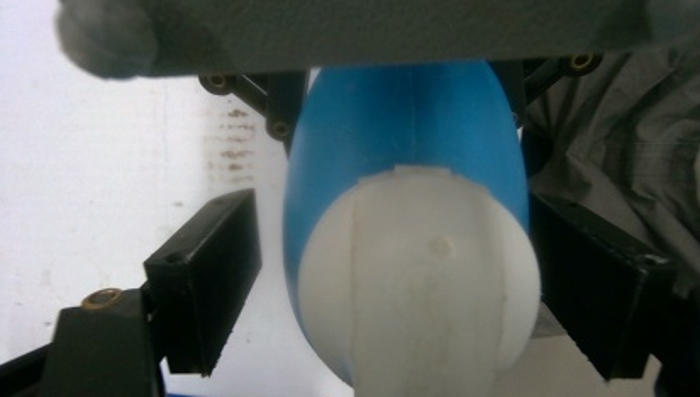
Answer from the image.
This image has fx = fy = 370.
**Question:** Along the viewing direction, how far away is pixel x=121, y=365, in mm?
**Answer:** Estimated at 68 millimetres.

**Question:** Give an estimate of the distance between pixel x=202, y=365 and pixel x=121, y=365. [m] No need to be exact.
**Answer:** Roughly 0.03 metres.

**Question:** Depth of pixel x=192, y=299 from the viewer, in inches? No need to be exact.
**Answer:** The camera is 4 inches from pixel x=192, y=299.

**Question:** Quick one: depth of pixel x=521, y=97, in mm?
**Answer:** About 84 millimetres.

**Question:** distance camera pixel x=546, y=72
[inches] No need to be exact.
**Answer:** Estimated at 3 inches.

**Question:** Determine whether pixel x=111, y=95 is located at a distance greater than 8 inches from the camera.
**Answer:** Yes

